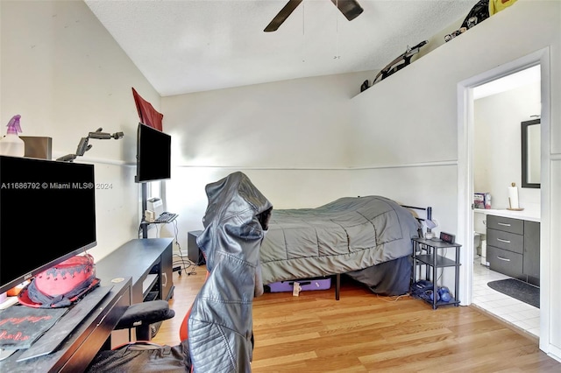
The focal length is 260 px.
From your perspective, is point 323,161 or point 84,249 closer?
point 84,249

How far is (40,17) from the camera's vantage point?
4.35ft

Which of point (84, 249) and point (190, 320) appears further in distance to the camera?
point (84, 249)

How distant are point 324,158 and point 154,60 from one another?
2834 millimetres

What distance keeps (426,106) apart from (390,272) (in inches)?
72.9

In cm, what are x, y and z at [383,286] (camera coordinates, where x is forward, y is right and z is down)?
(263, 106, 103)

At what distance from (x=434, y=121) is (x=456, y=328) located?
198 cm

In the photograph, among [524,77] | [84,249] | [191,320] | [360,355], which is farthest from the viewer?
[524,77]

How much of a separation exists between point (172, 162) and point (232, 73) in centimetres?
158

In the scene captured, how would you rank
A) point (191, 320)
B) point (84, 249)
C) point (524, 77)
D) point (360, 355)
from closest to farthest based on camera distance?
point (191, 320) < point (84, 249) < point (360, 355) < point (524, 77)

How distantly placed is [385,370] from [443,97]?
2502 mm

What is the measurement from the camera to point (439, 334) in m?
1.99

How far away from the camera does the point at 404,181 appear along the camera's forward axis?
3164 mm

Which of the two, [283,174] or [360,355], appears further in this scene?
[283,174]

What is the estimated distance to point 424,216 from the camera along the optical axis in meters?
2.86

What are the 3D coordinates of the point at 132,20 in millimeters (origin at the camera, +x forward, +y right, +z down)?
(1992, -1150, -1293)

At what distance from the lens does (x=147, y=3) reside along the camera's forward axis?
1.83m

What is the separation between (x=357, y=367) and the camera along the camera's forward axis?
1662 millimetres

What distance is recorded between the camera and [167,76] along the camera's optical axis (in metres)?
3.14

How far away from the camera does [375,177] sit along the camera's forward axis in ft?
12.4

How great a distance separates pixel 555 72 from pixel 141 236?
12.1 feet

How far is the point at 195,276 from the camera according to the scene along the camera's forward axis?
3172 mm

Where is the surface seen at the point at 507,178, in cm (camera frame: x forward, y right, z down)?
(341, 303, -11)
